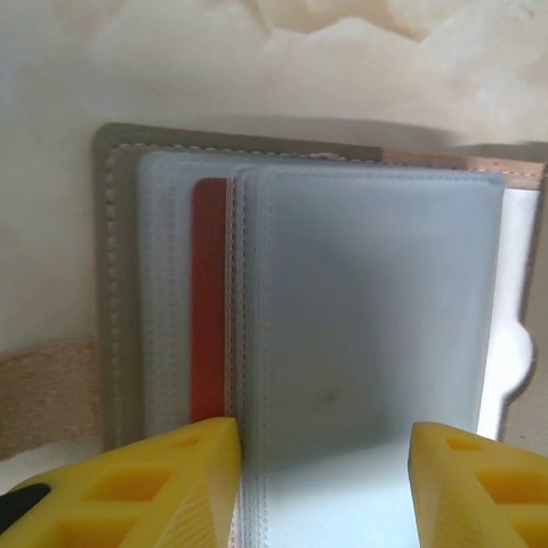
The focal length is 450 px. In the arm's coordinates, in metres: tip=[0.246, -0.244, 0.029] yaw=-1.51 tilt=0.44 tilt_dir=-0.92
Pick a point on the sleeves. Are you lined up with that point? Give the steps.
Sleeves: pixel (362, 309)
Spot straight below the gripper: (321, 436)
Error right in the image ≈ 0.009 m
Error up in the image ≈ 0.028 m
Image right, in the arm's axes = (cos(yaw), sin(yaw)) = (cos(-1.51), sin(-1.51)) = (0.061, -0.998)
Image up, in the arm's axes = (-sin(yaw), cos(yaw)) = (0.998, 0.061)
Move = error right × image right + error up × image up = 0.009 × (0.061, -0.998) + 0.028 × (0.998, 0.061) = (0.028, -0.007) m
Goal = tip + move = (0.246, -0.244) + (0.028, -0.007) = (0.274, -0.251) m
Length of the move = √(0.028² + (-0.007)²) = 0.029 m
Lined up (within 0.02 m)? 0.029 ≥ 0.02, so no
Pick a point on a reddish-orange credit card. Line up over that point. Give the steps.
Reddish-orange credit card: pixel (208, 297)
Spot straight below the gripper: (321, 436)
Error right in the image ≈ -0.021 m
Error up in the image ≈ 0.031 m
Image right, in the arm's axes = (cos(yaw), sin(yaw)) = (cos(-1.51), sin(-1.51)) = (0.061, -0.998)
Image up, in the arm's axes = (-sin(yaw), cos(yaw)) = (0.998, 0.061)
Move = error right × image right + error up × image up = -0.021 × (0.061, -0.998) + 0.031 × (0.998, 0.061) = (0.030, 0.023) m
Goal = tip + move = (0.246, -0.244) + (0.030, 0.023) = (0.276, -0.221) m
Length of the move = √(0.030² + 0.023²) = 0.038 m
Lined up before the move (within 0.02 m)? 0.038 ≥ 0.02, so no
